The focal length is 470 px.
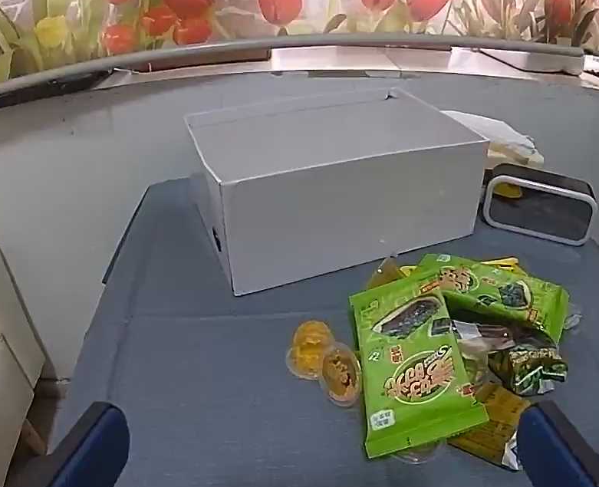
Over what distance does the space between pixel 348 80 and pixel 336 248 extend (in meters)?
0.34

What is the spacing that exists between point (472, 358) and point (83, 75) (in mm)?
621

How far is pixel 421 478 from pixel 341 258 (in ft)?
0.79

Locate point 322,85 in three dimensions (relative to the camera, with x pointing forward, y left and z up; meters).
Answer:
(0.688, -0.033, 0.240)

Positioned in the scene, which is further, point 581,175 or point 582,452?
point 581,175

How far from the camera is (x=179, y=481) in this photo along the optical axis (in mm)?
287

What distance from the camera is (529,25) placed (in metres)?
0.66

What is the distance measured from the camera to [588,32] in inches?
26.48

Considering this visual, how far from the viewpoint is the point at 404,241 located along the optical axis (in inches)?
19.36

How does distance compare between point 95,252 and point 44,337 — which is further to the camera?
point 44,337

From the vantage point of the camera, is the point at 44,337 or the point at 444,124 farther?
the point at 44,337

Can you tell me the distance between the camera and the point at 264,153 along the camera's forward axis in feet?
1.97

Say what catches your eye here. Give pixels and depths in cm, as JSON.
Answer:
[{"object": "open white box", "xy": [336, 191], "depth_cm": 42.6}, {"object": "black speaker", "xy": [539, 206], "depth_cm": 50.2}]

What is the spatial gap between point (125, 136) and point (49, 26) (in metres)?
0.22

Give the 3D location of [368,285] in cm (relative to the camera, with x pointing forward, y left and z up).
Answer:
(43.7, -6.4, -3.9)

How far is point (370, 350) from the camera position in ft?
1.09

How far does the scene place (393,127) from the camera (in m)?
0.64

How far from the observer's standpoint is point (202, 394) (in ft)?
1.15
